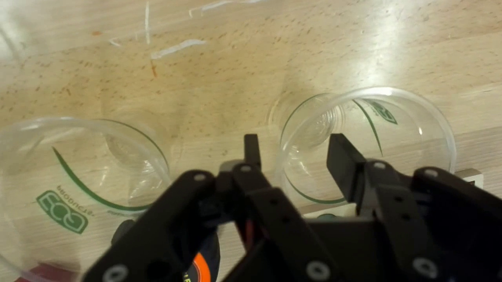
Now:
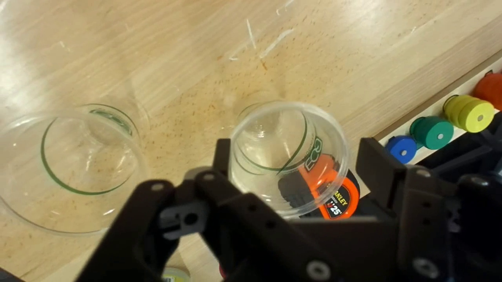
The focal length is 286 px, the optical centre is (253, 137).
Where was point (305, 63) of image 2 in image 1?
[207, 90]
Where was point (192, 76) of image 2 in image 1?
[51, 41]
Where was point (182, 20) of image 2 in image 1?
out of view
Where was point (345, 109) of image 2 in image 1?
hidden
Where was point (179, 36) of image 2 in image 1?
out of view
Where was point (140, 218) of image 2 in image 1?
on the gripper
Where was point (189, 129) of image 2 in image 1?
[25, 107]
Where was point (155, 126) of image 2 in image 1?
out of view
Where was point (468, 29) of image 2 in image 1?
[413, 136]
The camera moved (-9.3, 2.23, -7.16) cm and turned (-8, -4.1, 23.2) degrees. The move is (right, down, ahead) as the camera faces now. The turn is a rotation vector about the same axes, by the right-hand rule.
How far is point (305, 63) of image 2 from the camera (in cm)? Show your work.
Same point in image 1: (207, 90)
Lens distortion: small
Corrected for the turn = (207, 90) rotated by (8, 4.1, -23.2) degrees = (203, 68)
Parallax in x = 203 − 305 = -102 px
Pixels from centre = 203 − 253 = -50 px
Depth = (focal length × move right − pixels from centre × move ahead) / parallax = (286 × (-9.3) − (-50) × (-7.16)) / (-102) = (-2659.8 − 358) / (-102) = -3017.8 / (-102) = 29.6 cm
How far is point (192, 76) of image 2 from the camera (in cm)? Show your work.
Same point in image 1: (51, 41)
Lens distortion: small
Corrected for the turn = (51, 41) rotated by (8, 4.1, -23.2) degrees = (45, 86)
Parallax in x = 45 − 192 = -147 px
Pixels from centre = 45 − 253 = -208 px
Depth = (focal length × move right − pixels from centre × move ahead) / parallax = (286 × (-9.3) − (-208) × (-7.16)) / (-147) = (-2659.8 − 1489.28) / (-147) = -4149.08 / (-147) = 28.2 cm
